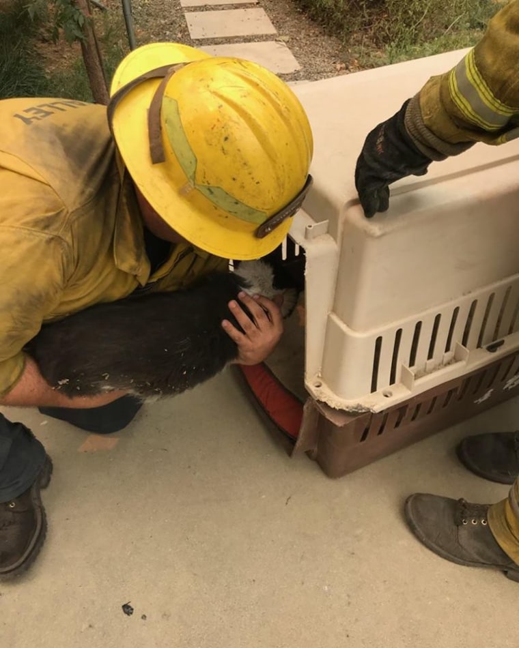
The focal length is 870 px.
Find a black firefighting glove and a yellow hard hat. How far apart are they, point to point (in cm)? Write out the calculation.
Black firefighting glove: pixel (386, 162), depth ≈ 126.3 cm
Yellow hard hat: pixel (212, 145), depth ≈ 123.6 cm
Offset across the image ≈ 25.3 cm
Depth offset = 126.3 - 123.6 = 2.7 cm
Straight-line distance = sqrt(offset across the image^2 + depth offset^2) = sqrt(25.3^2 + 2.7^2) = 25.4 cm
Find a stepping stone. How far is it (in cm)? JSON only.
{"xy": [259, 54], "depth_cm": 324.1}
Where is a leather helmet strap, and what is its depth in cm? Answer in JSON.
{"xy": [152, 108], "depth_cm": 127.1}
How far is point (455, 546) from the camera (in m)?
1.632
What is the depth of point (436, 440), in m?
1.837
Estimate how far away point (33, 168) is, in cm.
127.0
